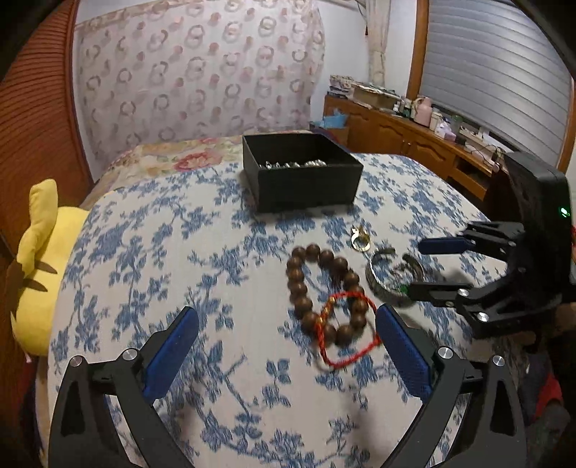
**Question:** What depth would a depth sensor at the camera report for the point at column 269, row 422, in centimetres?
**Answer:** 10.6 cm.

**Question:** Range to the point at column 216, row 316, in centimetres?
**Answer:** 15.8 cm.

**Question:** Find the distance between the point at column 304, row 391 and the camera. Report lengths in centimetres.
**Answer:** 12.3 cm.

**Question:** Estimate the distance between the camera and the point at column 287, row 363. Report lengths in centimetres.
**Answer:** 13.7 cm.

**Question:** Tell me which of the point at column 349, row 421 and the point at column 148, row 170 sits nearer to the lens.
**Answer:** The point at column 349, row 421.

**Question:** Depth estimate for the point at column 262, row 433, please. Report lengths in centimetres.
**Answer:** 10.0 cm.

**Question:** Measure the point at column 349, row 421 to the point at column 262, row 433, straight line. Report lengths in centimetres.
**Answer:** 5.6 cm.

